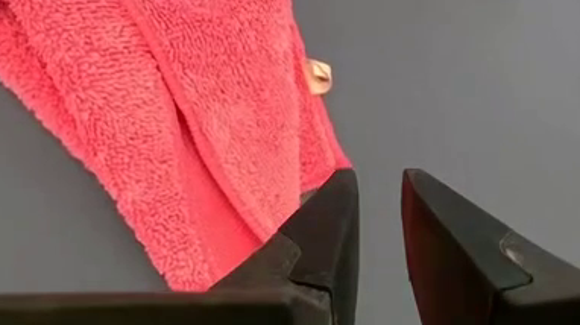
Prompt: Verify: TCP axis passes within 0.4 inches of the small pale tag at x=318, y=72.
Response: Nope.

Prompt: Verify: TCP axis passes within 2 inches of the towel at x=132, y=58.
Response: Nope.

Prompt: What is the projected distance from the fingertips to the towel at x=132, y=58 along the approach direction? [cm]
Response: 11.0 centimeters.

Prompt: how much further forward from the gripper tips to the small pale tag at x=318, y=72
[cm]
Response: 17.2 centimeters.

